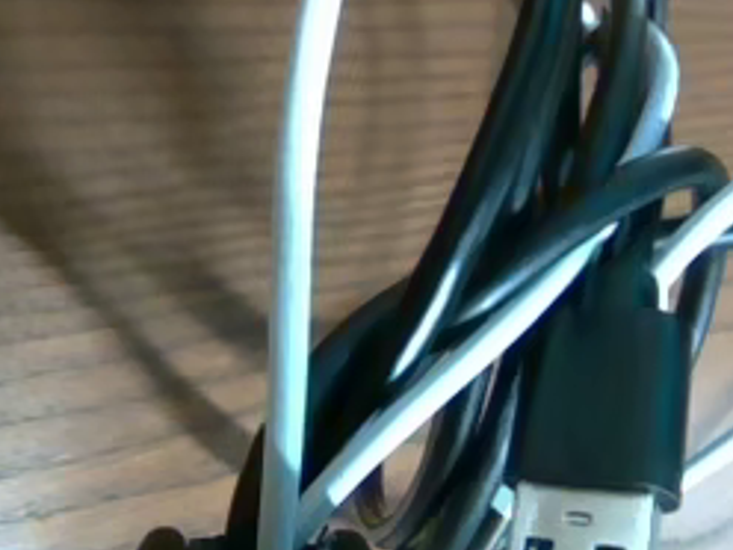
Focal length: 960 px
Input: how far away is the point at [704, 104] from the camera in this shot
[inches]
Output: 11.2 inches.
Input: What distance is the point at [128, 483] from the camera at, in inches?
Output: 6.8 inches.
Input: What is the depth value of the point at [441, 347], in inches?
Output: 4.6 inches.
